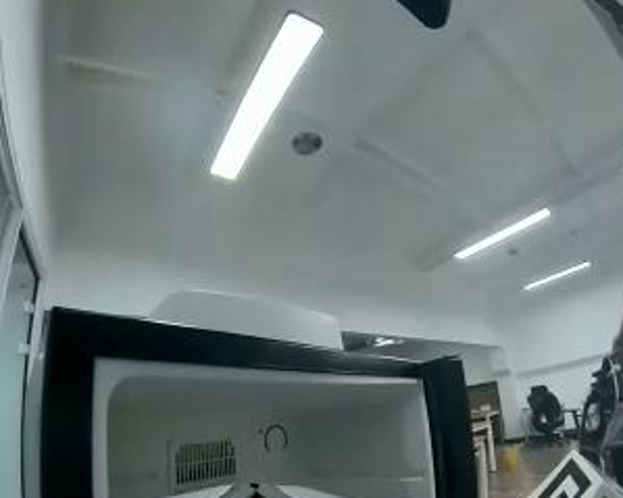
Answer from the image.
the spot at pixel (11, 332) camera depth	148.6 cm
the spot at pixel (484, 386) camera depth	537.4 cm
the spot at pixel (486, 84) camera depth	265.2 cm
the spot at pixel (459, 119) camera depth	295.6 cm
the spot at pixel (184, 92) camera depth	227.2 cm
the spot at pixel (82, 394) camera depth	10.1 cm
